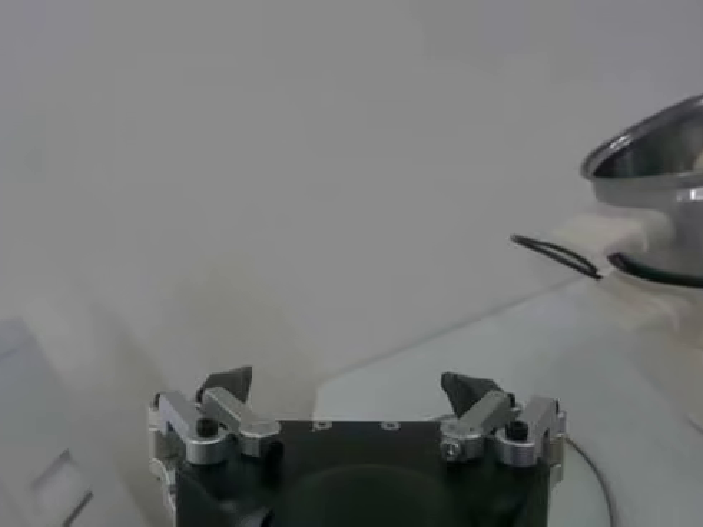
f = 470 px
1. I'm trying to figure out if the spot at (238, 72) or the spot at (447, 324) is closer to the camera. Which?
The spot at (238, 72)
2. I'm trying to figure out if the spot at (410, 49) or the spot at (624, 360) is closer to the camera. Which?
The spot at (624, 360)
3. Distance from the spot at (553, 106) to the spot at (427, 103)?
0.171 m
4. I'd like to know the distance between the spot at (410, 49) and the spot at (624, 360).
0.458 m
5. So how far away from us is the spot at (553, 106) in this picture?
0.656 m
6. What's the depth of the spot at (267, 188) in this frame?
0.665 m
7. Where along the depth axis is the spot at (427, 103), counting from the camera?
0.650 m
